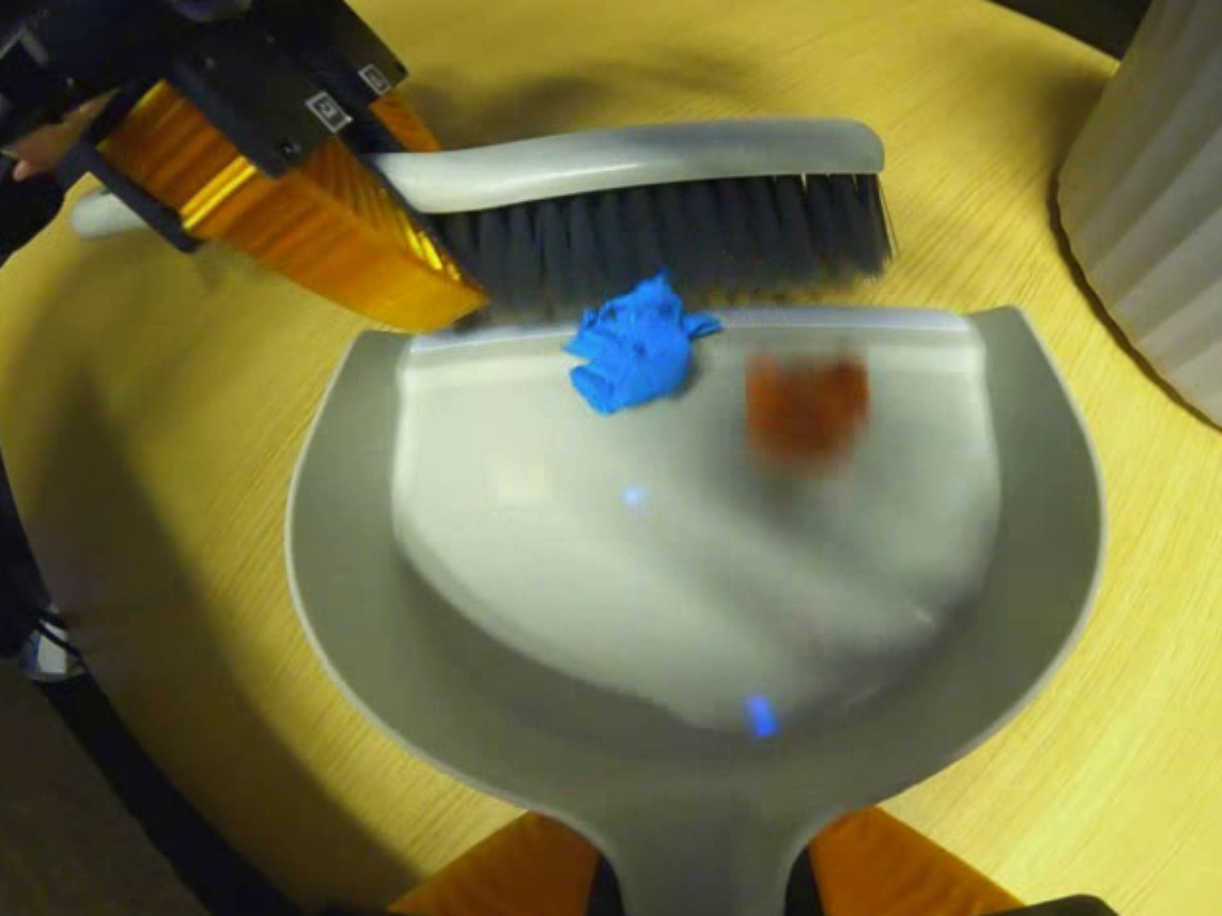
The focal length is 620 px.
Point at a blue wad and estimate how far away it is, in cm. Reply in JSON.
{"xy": [634, 349], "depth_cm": 17.4}
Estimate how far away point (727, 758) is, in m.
0.144
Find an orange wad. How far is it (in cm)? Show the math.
Location: (808, 403)
Opposite edges: (746, 415), (866, 415)
Apparent size = 866 - 746 = 120 px
Real size: about 3.7 cm
Depth = focal length * real size / apparent size = 620 * 3.7 / 120 = 19.1 cm
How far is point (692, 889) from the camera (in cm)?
9.1
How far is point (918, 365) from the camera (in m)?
0.185
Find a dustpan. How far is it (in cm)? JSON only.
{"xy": [700, 574], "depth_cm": 17.4}
